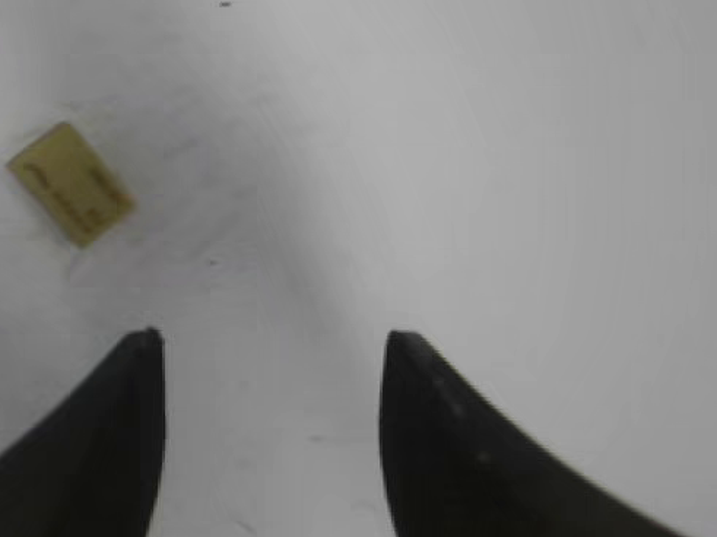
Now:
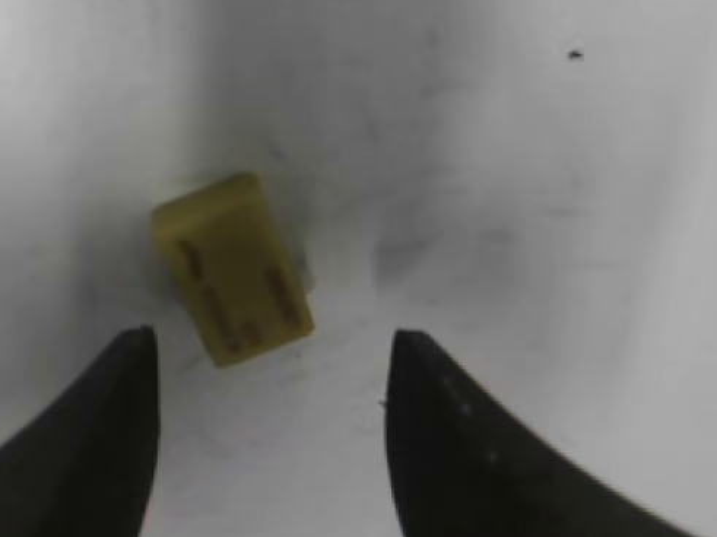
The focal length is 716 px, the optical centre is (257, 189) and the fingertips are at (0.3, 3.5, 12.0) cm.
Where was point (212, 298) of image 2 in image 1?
[60, 198]
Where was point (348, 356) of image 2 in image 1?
[167, 221]
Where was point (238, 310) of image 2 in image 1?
[80, 203]
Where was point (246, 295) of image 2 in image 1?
[82, 191]
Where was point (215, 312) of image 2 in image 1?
[65, 207]
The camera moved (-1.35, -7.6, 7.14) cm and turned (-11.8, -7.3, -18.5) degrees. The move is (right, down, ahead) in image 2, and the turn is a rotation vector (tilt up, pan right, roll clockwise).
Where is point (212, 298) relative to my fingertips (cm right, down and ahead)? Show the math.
Match in image 1: (60, 198)
Lens distortion: small
Without the rotation = (60, 198) rotated by (11.8, 7.3, 18.5) degrees = (181, 4)
Parallax in y = 4 - 298 = -294 px
Pixels from centre = 4 - 189 = -185 px
Depth = (focal length · move down - pixels from centre · move ahead) / parallax = (716 · (-7.6) - (-185) · 7.14) / (-294) = (-5441.6 - (-1320.9)) / (-294) = -4120.7 / (-294) = 14.0 cm
Right of the camera = (x - centre x) · depth / focal length = (212 - 257) · 14.0 / 716 = -0.9 cm
Down from the camera = (y - centre y) · depth / focal length = (298 - 189) · 14.0 / 716 = 2.1 cm
From the fingertips = (right, down, depth) - fingertips = (-0.9, 2.1, 14.0) - (0.3, 3.5, 12.0) = (-1.2, -1.4, 2.0) cm
Would the fingertips close on that exact spot? no
